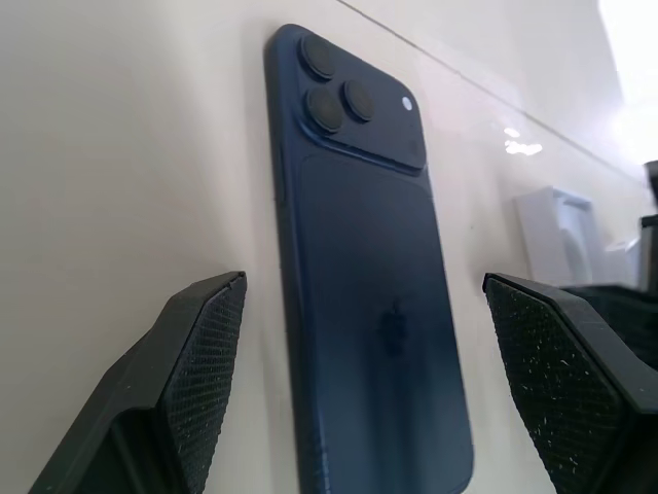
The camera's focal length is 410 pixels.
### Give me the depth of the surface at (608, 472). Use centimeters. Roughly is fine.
Its depth is about 6 centimeters.

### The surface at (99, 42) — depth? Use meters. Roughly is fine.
It's 0.09 meters away.

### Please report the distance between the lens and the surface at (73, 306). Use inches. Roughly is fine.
Looks like 3 inches.

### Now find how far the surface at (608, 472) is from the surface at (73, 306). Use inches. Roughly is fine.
4 inches or so.

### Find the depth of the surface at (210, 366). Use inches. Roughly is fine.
3 inches or so.

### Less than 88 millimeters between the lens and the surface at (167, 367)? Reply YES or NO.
YES

